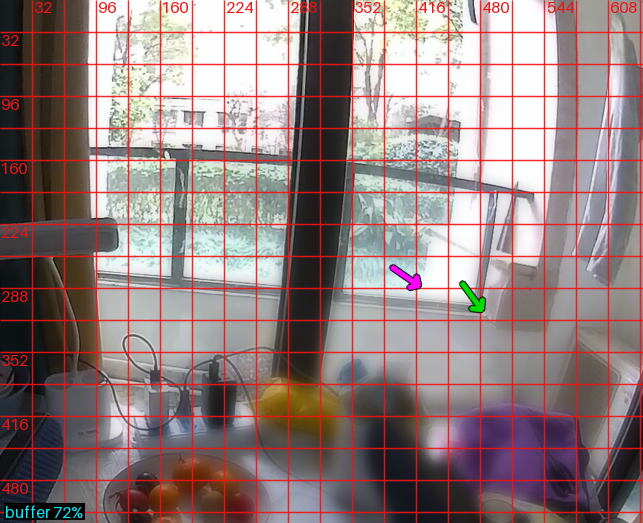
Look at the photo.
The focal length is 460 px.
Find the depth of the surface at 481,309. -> Around 220.0 cm.
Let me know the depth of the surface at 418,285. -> About 219.4 cm from the camera.
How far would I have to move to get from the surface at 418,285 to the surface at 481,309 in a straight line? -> It's about 35.2 cm.
